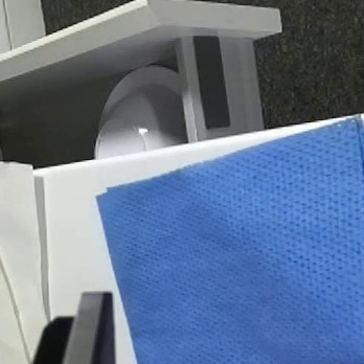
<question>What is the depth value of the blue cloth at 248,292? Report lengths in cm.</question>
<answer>Roughly 38 cm.</answer>
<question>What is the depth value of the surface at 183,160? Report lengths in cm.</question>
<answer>Roughly 41 cm.</answer>
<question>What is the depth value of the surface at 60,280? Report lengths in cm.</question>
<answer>Roughly 50 cm.</answer>
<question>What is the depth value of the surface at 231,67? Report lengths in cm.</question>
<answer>Roughly 60 cm.</answer>
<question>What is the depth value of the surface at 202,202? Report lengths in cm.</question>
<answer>Roughly 39 cm.</answer>
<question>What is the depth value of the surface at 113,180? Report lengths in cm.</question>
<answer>Roughly 45 cm.</answer>
